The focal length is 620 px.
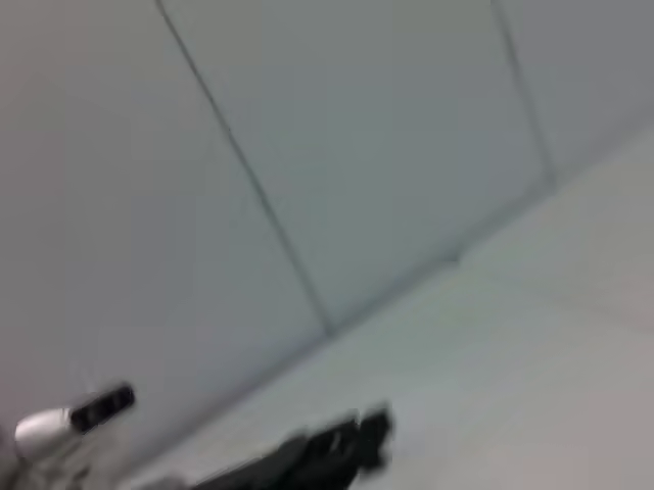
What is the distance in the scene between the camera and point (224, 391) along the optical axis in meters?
0.801

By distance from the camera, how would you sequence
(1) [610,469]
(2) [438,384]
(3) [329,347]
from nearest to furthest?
(1) [610,469] → (2) [438,384] → (3) [329,347]

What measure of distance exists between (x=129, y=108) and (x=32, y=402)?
1.189 feet

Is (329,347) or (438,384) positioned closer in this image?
(438,384)

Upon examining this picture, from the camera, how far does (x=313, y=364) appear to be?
74.6cm

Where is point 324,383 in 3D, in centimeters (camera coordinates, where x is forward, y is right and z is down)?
(69.7, -1.0, 15.4)

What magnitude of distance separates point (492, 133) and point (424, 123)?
0.337 feet

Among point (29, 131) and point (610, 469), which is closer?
point (610, 469)

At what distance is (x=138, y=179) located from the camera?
0.711 m

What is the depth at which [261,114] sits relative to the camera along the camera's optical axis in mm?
739

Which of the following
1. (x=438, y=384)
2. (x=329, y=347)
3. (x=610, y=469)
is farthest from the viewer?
(x=329, y=347)

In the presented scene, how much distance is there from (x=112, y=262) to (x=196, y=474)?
25.7 cm

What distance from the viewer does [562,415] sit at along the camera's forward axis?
1.603 feet

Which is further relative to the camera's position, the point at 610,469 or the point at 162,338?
the point at 162,338

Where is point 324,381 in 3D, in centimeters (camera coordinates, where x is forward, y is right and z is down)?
(70.1, -1.0, 15.3)

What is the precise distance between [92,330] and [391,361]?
355 mm

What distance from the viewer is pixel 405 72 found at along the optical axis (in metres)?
0.783

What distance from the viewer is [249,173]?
0.751 meters

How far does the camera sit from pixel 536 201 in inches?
32.71

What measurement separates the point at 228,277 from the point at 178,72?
0.249 m

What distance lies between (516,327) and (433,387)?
0.337ft

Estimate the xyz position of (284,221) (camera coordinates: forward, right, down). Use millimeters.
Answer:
(781, -62, -32)

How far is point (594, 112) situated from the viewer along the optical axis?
0.888 m
